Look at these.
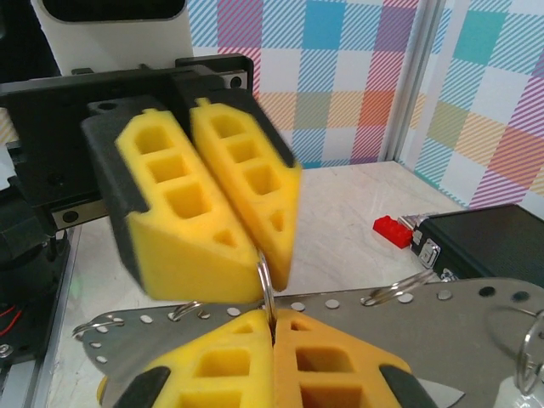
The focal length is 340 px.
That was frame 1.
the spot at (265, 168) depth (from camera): 4.2in
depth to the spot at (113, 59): 4.9in
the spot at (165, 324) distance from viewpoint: 4.2in
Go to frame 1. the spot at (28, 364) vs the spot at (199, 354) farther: the spot at (28, 364)
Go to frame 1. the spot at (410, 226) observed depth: 22.3in
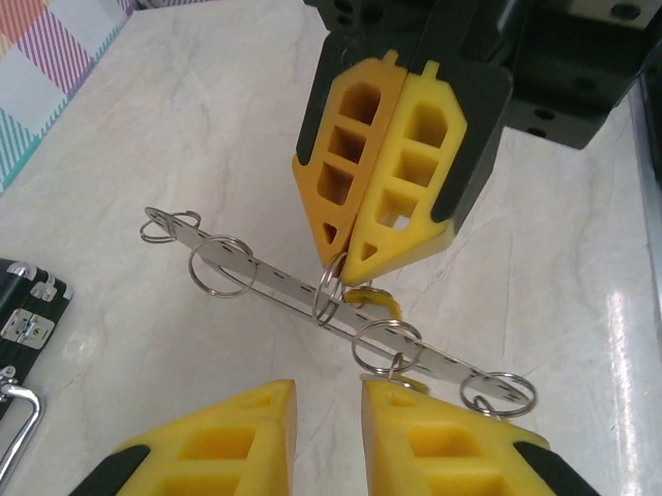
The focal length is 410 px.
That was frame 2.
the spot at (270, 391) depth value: 3.3in
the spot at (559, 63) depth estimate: 4.4in
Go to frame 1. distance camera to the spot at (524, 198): 23.4in
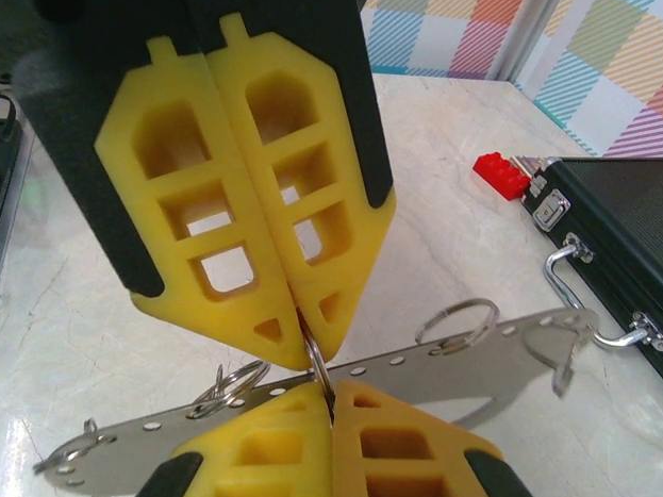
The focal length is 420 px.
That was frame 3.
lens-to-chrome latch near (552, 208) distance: 17.0in
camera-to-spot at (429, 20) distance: 26.8in
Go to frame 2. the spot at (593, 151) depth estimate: 13.4in
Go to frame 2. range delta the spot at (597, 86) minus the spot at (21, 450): -8.7in
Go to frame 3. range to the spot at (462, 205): 18.2in
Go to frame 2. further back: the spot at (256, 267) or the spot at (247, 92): the spot at (247, 92)
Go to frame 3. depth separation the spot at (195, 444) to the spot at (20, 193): 11.1in
